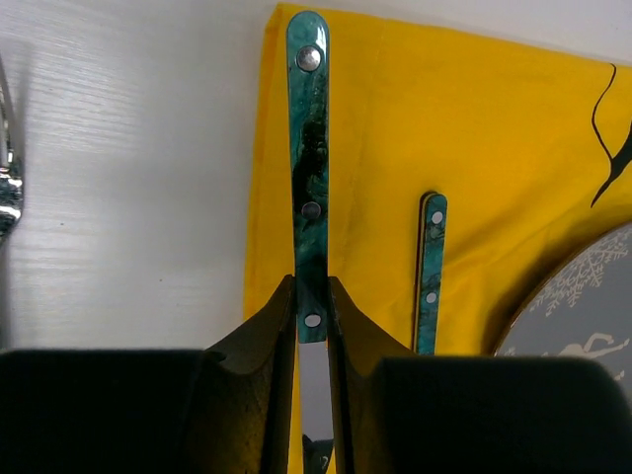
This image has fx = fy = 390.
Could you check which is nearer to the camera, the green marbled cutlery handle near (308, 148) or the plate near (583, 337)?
The green marbled cutlery handle
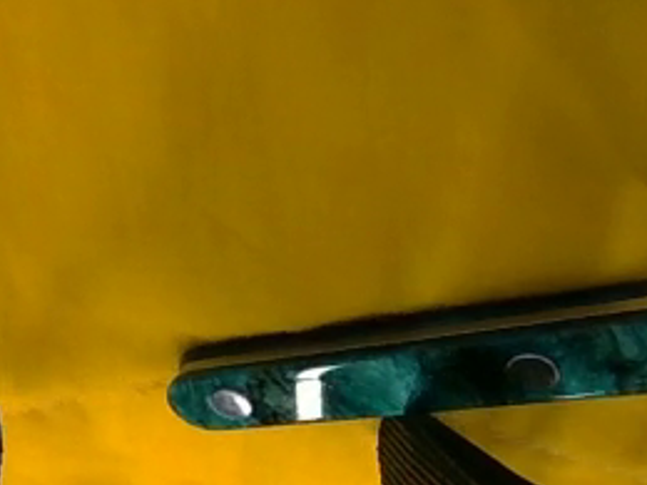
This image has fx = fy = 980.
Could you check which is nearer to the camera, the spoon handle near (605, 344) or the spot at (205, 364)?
The spoon handle near (605, 344)
